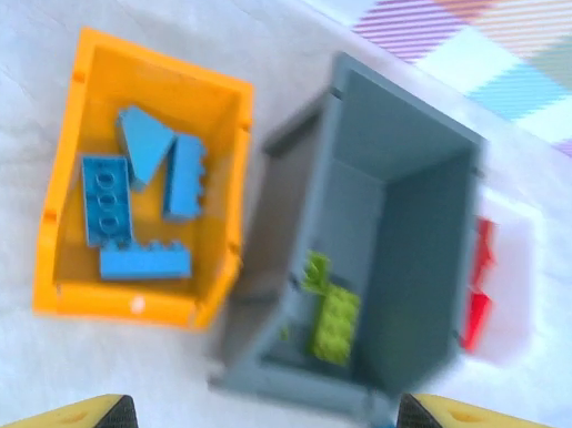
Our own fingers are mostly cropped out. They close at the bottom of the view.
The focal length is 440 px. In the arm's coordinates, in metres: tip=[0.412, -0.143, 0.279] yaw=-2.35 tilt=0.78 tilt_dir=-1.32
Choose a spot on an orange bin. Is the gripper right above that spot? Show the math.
Orange bin: pixel (137, 305)
Where the gripper would land: (103, 362)
Error right in the image ≈ 0.014 m
Error up in the image ≈ 0.040 m
Image right, in the arm's axes = (cos(yaw), sin(yaw)) = (cos(-2.35), sin(-2.35)) = (-0.703, -0.711)
Image up, in the arm's axes = (-sin(yaw), cos(yaw)) = (0.711, -0.703)
Move = error right × image right + error up × image up = 0.014 × (-0.703, -0.711) + 0.040 × (0.711, -0.703) = (0.019, -0.038) m
Goal = tip + move = (0.412, -0.143) + (0.019, -0.038) = (0.431, -0.181) m
Distance to move = √(0.019² + (-0.038)²) = 0.042 m
Lined up (within 0.02 m)? 0.042 ≥ 0.02, so no
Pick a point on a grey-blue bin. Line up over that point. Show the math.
Grey-blue bin: pixel (281, 252)
Where the gripper would land: (103, 362)
Error right in the image ≈ 0.097 m
Error up in the image ≈ 0.074 m
Image right, in the arm's axes = (cos(yaw), sin(yaw)) = (cos(-2.35), sin(-2.35)) = (-0.703, -0.711)
Image up, in the arm's axes = (-sin(yaw), cos(yaw)) = (0.711, -0.703)
Move = error right × image right + error up × image up = 0.097 × (-0.703, -0.711) + 0.074 × (0.711, -0.703) = (-0.016, -0.121) m
Goal = tip + move = (0.412, -0.143) + (-0.016, -0.121) = (0.396, -0.264) m
Distance to move = √((-0.016)² + (-0.121)²) = 0.122 m
Lined up before the move (within 0.02 m)? 0.122 ≥ 0.02, so no
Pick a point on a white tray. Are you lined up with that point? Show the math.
White tray: pixel (514, 307)
Where the gripper would land: (103, 362)
Error right in the image ≈ 0.381 m
Error up in the image ≈ 0.046 m
Image right, in the arm's axes = (cos(yaw), sin(yaw)) = (cos(-2.35), sin(-2.35)) = (-0.703, -0.711)
Image up, in the arm's axes = (-sin(yaw), cos(yaw)) = (0.711, -0.703)
Move = error right × image right + error up × image up = 0.381 × (-0.703, -0.711) + 0.046 × (0.711, -0.703) = (-0.235, -0.303) m
Goal = tip + move = (0.412, -0.143) + (-0.235, -0.303) = (0.177, -0.446) m
Distance to move = √((-0.235)² + (-0.303)²) = 0.383 m
Lined up (within 0.02 m)? 0.383 ≥ 0.02, so no
